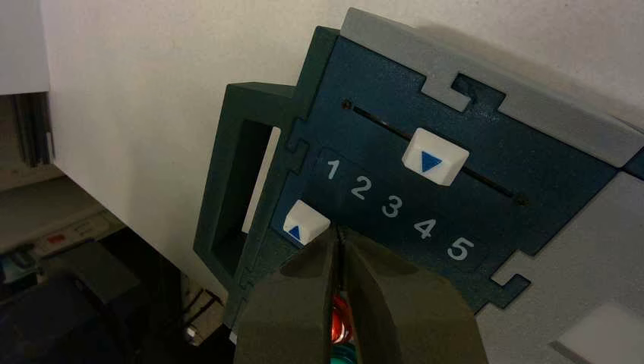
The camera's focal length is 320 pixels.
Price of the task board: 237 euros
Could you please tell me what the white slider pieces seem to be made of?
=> Probably plastic
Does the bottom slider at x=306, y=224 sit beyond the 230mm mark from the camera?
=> No.
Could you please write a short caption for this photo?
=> A robot gripper reaches toward a slider panel numbered 1 to 5.
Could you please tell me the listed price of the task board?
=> 237 euros
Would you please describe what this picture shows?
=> A dark gripper is positioned over a dark blue panel with white sliders marked with blue triangles and the numbers 1 to 5, set on a pale surface.
